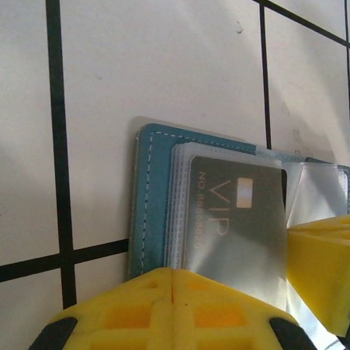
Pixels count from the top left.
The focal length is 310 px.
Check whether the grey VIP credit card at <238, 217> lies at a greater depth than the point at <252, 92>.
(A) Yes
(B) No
B

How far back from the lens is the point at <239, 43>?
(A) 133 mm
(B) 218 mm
A

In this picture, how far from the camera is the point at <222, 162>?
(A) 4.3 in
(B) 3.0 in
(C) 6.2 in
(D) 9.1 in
A

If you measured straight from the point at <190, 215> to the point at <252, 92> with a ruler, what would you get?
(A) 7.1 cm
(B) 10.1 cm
A

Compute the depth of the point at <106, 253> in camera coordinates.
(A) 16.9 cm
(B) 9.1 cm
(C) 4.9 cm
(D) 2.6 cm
B

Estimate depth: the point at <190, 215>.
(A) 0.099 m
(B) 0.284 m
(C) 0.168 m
A

